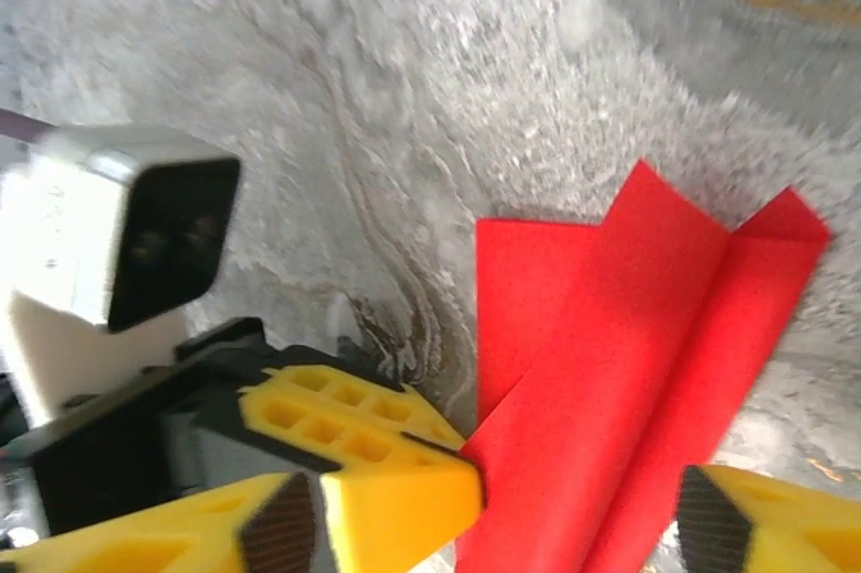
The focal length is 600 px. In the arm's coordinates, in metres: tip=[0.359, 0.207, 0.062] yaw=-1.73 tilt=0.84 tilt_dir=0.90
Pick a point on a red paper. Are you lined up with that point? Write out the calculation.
Red paper: pixel (589, 310)
Spot straight below the gripper: (625, 434)
Offset right in the image: about -0.009 m
Offset up in the image: about 0.025 m
Image right, in the arm's axes = (cos(yaw), sin(yaw)) = (cos(-1.73), sin(-1.73)) = (-0.159, -0.987)
Image up, in the arm's axes = (-sin(yaw), cos(yaw)) = (0.987, -0.159)
Move = offset right * image right + offset up * image up = -0.009 * (-0.159, -0.987) + 0.025 * (0.987, -0.159) = (0.026, 0.005) m
Goal = tip + move = (0.359, 0.207) + (0.026, 0.005) = (0.385, 0.212) m
Distance to move = sqrt(0.026^2 + 0.005^2) = 0.026 m
Lined up (within 0.02 m)? 0.026 >= 0.02, so no
